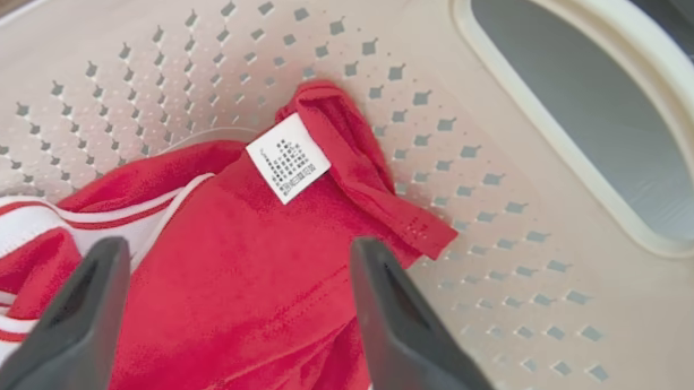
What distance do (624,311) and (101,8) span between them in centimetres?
16.8

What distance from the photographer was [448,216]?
21.2cm

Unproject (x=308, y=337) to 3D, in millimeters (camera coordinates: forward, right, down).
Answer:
(180, -12, 46)

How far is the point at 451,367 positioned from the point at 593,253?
11.3cm

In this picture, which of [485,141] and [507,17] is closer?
[485,141]

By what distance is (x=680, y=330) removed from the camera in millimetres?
160

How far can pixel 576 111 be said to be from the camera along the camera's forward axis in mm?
322

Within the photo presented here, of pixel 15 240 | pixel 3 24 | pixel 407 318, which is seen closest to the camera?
pixel 407 318

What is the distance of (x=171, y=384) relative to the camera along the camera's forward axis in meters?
0.16

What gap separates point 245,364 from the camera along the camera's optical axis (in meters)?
0.17

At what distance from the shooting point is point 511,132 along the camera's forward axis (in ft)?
0.59

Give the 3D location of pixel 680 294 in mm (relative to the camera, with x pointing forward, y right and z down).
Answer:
(160, 84, 26)

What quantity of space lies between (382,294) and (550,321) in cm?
11.7

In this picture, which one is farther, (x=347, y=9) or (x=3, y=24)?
(x=347, y=9)

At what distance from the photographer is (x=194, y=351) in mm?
168

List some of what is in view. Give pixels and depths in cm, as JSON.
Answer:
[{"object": "label", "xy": [289, 159], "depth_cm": 18.7}, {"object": "red clothing", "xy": [222, 377], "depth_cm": 16.7}]

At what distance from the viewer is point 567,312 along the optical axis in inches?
7.38
